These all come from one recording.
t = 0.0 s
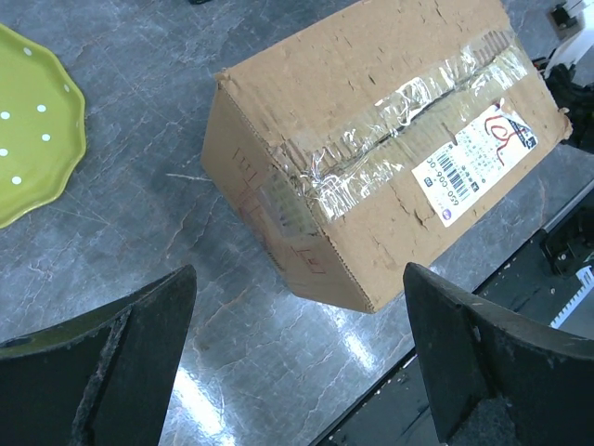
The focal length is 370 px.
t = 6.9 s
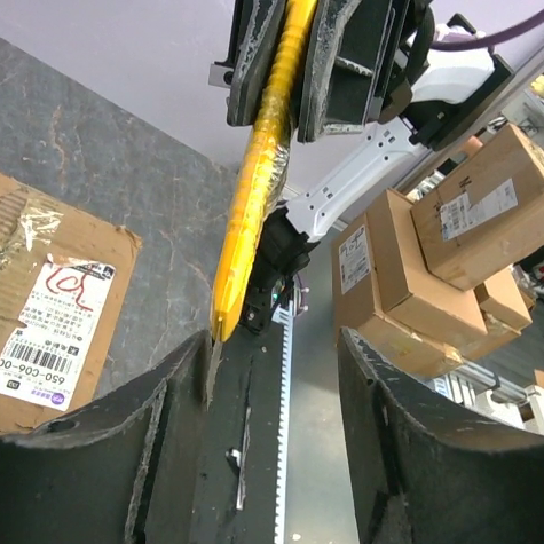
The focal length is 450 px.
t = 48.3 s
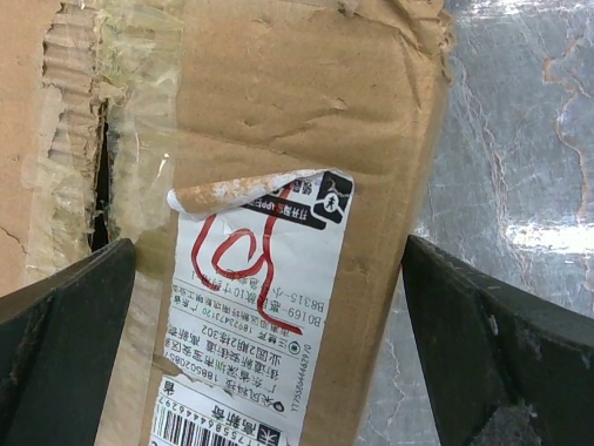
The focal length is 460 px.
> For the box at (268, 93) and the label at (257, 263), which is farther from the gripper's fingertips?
The box.
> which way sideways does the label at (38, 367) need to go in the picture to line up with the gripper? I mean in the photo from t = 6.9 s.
Right.
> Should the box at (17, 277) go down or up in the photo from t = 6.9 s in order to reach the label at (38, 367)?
Down.
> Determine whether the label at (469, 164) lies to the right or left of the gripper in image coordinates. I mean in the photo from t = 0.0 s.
Right.
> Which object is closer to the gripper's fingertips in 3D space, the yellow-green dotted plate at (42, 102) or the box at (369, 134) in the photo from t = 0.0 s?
The box.
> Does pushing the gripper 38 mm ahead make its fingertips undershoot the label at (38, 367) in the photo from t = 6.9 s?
Yes.
